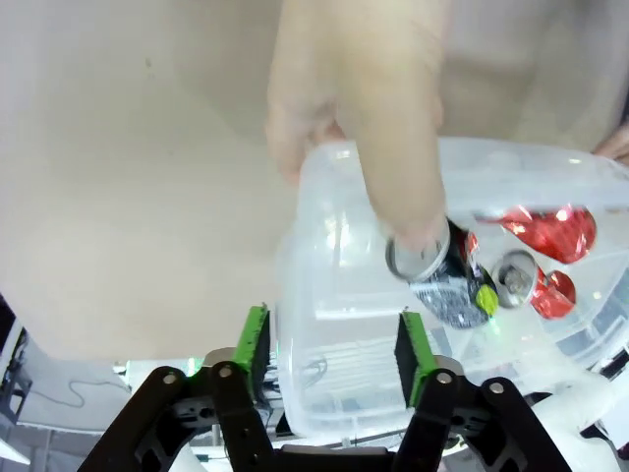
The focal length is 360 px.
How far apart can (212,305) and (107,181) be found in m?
0.211

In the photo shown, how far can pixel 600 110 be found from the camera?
1.167 feet

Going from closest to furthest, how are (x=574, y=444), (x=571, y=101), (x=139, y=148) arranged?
(x=139, y=148)
(x=571, y=101)
(x=574, y=444)

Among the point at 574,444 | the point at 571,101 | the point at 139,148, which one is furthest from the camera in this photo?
the point at 574,444

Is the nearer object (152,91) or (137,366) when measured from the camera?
(152,91)

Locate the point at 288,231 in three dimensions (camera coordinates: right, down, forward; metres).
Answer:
(-0.029, -0.011, 0.400)

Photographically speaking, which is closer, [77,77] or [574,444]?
[77,77]

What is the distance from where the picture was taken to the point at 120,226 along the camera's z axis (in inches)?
14.02

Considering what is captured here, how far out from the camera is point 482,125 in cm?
35.2

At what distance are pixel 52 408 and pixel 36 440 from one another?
2.401 feet

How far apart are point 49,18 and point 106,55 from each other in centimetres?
7.5

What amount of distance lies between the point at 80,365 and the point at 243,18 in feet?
7.852

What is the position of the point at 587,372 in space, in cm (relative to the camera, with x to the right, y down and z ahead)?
(58.9, 28.3, 57.0)

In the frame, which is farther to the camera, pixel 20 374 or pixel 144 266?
pixel 20 374

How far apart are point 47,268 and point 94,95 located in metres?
0.245

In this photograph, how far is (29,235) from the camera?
1.103ft

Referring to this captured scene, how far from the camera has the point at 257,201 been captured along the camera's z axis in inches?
14.52

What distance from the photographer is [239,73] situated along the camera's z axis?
0.929 feet

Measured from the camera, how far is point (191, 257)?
15.67 inches

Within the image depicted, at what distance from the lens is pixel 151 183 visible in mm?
333

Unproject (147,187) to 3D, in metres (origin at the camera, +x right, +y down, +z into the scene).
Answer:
(-0.170, -0.055, 0.335)

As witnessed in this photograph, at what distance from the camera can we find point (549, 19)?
273 millimetres

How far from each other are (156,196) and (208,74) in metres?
0.138
